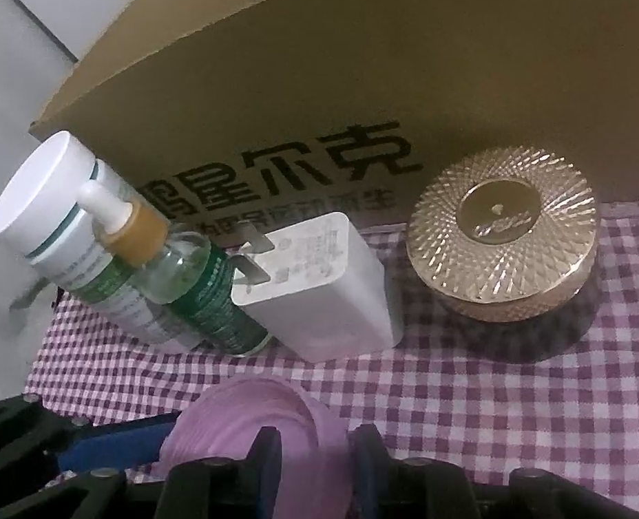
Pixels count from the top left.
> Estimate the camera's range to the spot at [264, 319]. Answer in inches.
6.6 inches
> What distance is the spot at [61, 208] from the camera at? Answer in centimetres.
16.5 centimetres
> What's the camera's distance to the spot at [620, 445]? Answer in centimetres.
12.0 centimetres
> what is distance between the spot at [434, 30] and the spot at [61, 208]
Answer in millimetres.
134 millimetres
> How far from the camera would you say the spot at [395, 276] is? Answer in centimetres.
19.3 centimetres
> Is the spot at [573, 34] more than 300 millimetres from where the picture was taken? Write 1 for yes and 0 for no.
0
